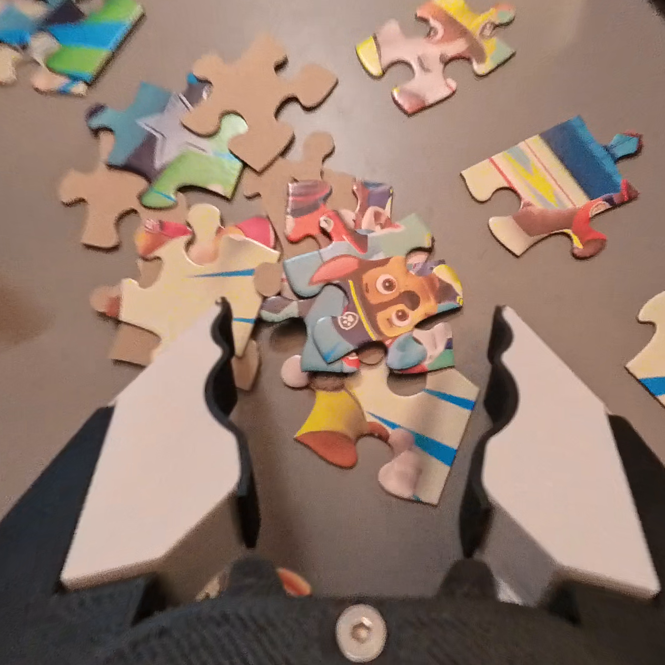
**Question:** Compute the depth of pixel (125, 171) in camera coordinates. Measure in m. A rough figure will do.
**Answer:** 0.19 meters

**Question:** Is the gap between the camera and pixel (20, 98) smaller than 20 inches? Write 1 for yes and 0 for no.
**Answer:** 1

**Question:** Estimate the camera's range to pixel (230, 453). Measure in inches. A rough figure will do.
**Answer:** 3 inches

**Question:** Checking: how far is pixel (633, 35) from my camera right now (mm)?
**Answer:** 184 millimeters

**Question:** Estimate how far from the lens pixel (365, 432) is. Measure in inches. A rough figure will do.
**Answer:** 6 inches

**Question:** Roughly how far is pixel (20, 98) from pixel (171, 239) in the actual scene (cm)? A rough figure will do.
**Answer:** 11 centimeters

